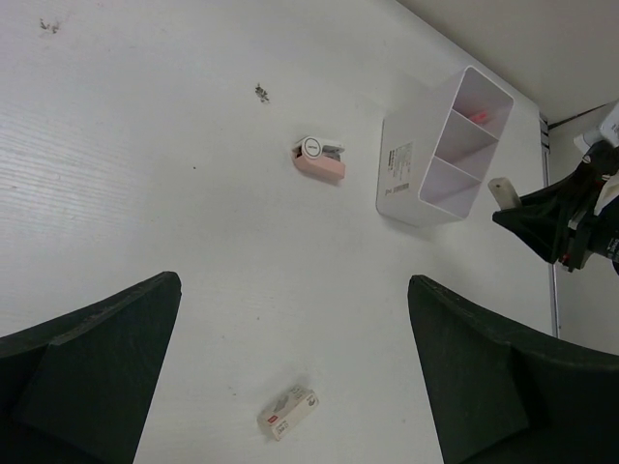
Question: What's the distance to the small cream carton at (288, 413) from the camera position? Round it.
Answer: ~35 centimetres

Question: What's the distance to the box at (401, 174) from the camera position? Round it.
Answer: ~46 centimetres

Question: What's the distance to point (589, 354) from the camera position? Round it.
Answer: ~7 centimetres

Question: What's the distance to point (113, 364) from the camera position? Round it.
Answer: ~10 centimetres

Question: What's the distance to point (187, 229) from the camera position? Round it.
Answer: ~35 centimetres

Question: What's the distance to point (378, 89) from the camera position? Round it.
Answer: ~53 centimetres

